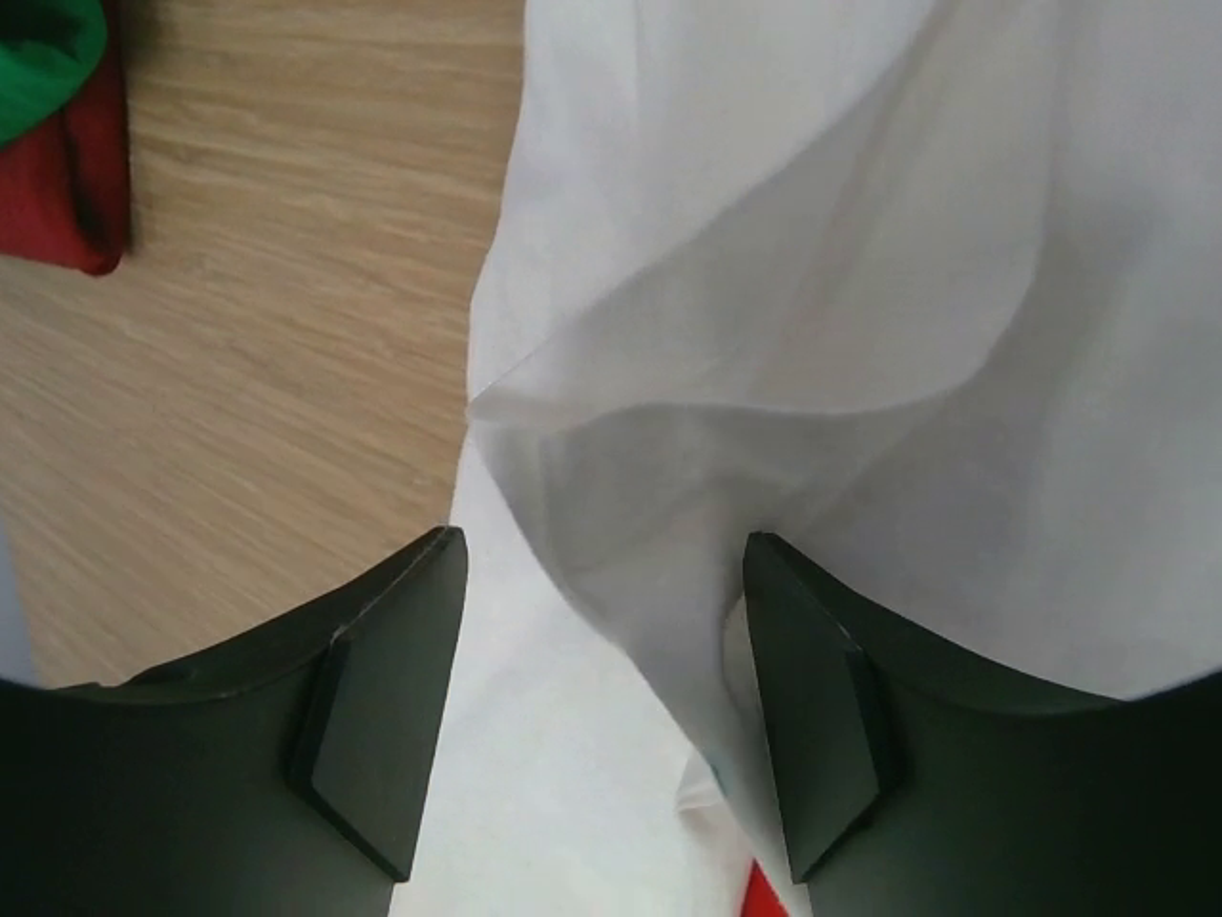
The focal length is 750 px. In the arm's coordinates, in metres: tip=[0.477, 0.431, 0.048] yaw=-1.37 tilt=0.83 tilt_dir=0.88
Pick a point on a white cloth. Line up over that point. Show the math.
White cloth: at (850, 277)
Going straight down, the gripper lands at: (606, 544)
Offset right in the image ≈ 0.039 m
Offset up in the image ≈ 0.052 m
Image right, in the arm's axes = (cos(yaw), sin(yaw)) = (cos(-1.37), sin(-1.37)) = (0.199, -0.980)
Image up, in the arm's axes = (-sin(yaw), cos(yaw)) = (0.980, 0.199)
Move = offset right × image right + offset up × image up = 0.039 × (0.199, -0.980) + 0.052 × (0.980, 0.199) = (0.059, -0.028) m
Goal = tip + move = (0.477, 0.431) + (0.059, -0.028) = (0.536, 0.403) m
Length of the move = √(0.059² + (-0.028)²) = 0.065 m
Lined up already (within 0.02 m)? 0.065 ≥ 0.02, so no
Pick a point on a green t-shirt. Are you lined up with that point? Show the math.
Green t-shirt: at (52, 39)
Going straight down, the gripper lands at: (606, 544)
Offset right in the image ≈ -0.168 m
Offset up in the image ≈ 0.110 m
Image right, in the arm's axes = (cos(yaw), sin(yaw)) = (cos(-1.37), sin(-1.37)) = (0.199, -0.980)
Image up, in the arm's axes = (-sin(yaw), cos(yaw)) = (0.980, 0.199)
Move = offset right × image right + offset up × image up = -0.168 × (0.199, -0.980) + 0.110 × (0.980, 0.199) = (0.074, 0.187) m
Goal = tip + move = (0.477, 0.431) + (0.074, 0.187) = (0.551, 0.618) m
Length of the move = √(0.074² + 0.187²) = 0.201 m
Lined up (within 0.02 m)? 0.201 ≥ 0.02, so no
